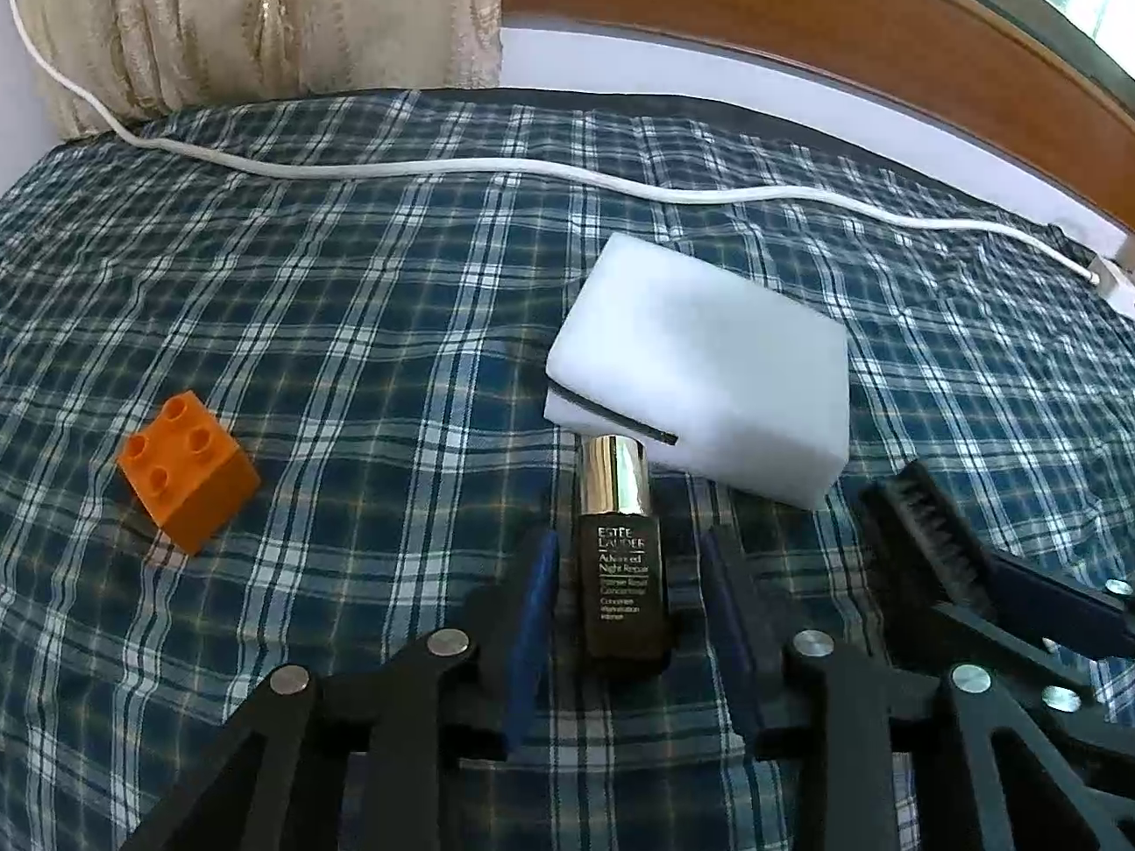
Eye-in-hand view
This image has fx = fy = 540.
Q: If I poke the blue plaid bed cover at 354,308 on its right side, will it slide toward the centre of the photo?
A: No
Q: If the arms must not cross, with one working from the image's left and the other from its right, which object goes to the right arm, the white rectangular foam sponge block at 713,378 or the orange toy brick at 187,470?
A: The white rectangular foam sponge block
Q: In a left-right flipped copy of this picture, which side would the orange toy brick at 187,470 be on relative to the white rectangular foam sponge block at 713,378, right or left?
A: Right
